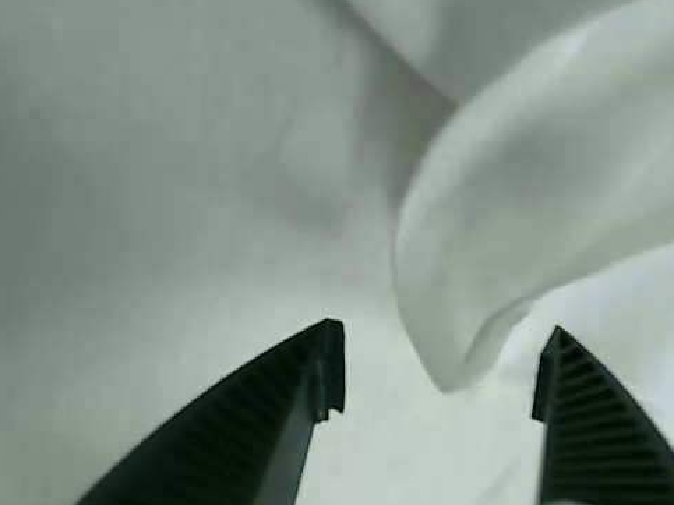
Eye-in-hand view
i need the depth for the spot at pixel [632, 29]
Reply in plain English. Depth: 5.5 in.
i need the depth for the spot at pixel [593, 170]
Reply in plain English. Depth: 5.9 in.
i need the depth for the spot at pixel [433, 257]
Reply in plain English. Depth: 5.8 in.
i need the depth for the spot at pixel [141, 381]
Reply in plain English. Depth: 6.2 in.
